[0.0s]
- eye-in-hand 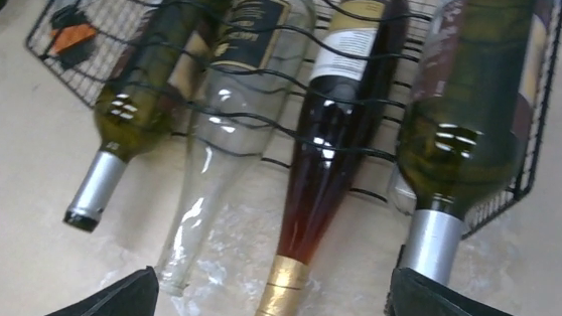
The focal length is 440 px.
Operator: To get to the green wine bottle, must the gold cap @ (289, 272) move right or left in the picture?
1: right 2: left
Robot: 1
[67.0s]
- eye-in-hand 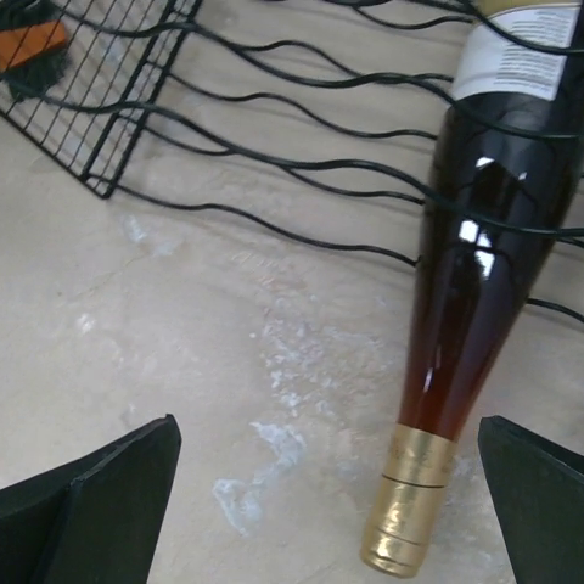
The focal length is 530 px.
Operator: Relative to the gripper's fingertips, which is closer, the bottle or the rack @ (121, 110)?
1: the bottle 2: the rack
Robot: 1
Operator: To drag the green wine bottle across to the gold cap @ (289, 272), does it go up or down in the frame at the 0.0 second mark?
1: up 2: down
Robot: 2
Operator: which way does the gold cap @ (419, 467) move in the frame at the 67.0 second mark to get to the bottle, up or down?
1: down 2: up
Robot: 2
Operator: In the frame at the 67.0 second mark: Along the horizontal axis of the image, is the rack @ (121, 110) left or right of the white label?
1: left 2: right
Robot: 1
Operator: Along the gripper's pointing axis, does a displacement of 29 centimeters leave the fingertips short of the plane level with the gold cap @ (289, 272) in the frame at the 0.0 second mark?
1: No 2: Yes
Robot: 1
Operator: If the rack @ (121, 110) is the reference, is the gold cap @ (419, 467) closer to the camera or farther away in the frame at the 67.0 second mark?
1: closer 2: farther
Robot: 1
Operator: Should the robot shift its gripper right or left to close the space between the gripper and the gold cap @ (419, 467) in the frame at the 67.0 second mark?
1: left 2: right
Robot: 2
